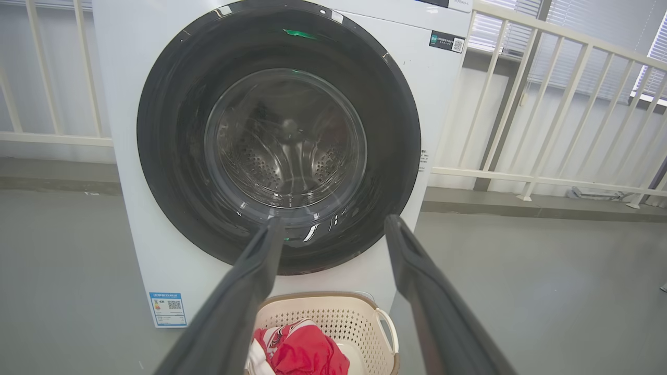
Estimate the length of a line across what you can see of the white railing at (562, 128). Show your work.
Physical size ≈ 94.7 cm
Edge pixels: (549, 183), (586, 35)
Size in pixels = √((586 - 549)² + (183 - 35)²) = 153 px
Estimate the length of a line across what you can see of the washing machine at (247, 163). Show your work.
Physical size ≈ 60.9 cm
Edge pixels: (117, 163), (431, 163)
Size in pixels = 431 - 117 = 314 px
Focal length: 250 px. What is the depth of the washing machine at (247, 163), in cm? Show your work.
Distance = focal length × physical size / size in pixels = 250 × 60.9 / 314 = 48.5 cm
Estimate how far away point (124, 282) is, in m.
0.763
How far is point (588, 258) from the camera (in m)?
1.283
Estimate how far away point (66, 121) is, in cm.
129.2
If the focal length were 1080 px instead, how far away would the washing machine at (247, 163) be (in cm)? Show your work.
Distance = focal length × physical size / size in pixels = 1080 × 60.9 / 314 = 209.5 cm
